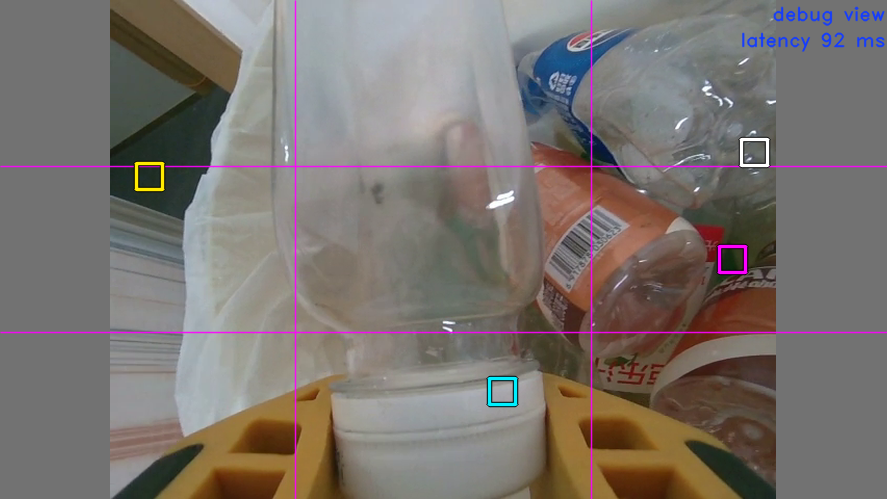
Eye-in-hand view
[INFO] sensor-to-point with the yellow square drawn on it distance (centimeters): 194.0
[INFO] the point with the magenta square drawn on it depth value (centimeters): 21.0
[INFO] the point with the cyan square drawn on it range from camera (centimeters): 6.9
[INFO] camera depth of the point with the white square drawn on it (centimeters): 12.8
